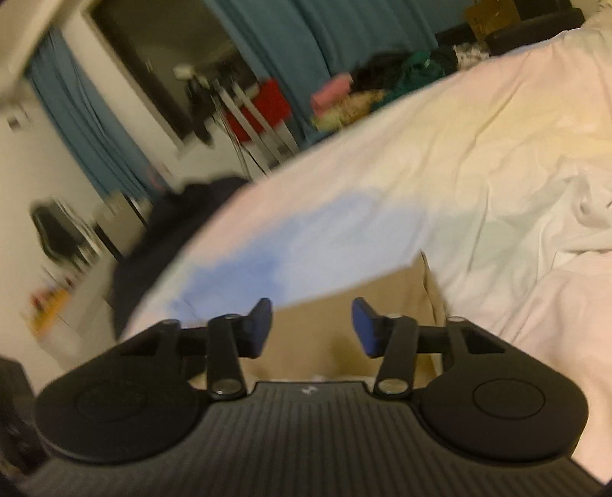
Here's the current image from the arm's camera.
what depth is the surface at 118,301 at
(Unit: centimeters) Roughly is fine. 58
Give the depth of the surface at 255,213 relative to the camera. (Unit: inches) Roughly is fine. 22
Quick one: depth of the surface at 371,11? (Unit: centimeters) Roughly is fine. 114
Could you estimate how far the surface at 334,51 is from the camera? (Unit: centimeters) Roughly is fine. 126
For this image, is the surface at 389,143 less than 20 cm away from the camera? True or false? false
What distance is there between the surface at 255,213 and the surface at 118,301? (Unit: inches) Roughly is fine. 17
